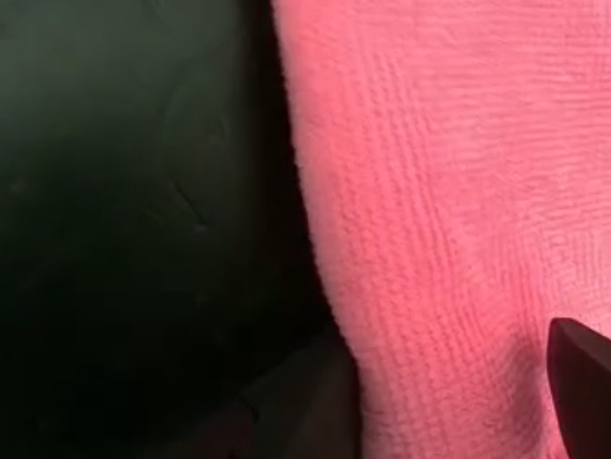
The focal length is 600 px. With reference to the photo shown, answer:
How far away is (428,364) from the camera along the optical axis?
0.303ft

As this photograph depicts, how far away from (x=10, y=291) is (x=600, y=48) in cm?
11.9

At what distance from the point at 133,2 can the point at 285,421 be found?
2.67 inches

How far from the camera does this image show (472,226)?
101 mm

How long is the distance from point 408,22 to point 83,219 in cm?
6.0

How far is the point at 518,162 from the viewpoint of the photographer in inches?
4.36

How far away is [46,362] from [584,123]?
0.109 m

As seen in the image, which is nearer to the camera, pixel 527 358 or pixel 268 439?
pixel 268 439

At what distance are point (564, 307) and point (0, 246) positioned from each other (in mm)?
98

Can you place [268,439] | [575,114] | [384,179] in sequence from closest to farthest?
[268,439] → [384,179] → [575,114]

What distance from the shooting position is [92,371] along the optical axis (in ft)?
0.322

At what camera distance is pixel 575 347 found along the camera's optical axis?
0.284ft

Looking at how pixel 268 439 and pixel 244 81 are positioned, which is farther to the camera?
pixel 244 81

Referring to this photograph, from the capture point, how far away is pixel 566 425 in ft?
0.296

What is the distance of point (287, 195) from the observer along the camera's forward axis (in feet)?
0.352

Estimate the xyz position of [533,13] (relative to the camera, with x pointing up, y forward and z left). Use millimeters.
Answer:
(42, 111, -44)

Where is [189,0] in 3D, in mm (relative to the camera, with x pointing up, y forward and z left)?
(36, 100, 18)

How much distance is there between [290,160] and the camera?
0.351ft

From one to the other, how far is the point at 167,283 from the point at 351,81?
0.044m

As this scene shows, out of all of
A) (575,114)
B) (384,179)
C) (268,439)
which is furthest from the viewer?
(575,114)

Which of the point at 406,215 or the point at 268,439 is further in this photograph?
the point at 406,215

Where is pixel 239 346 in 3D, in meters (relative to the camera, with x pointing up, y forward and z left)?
(-0.020, 0.106, 0.011)

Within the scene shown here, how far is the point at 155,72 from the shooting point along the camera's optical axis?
9.9cm
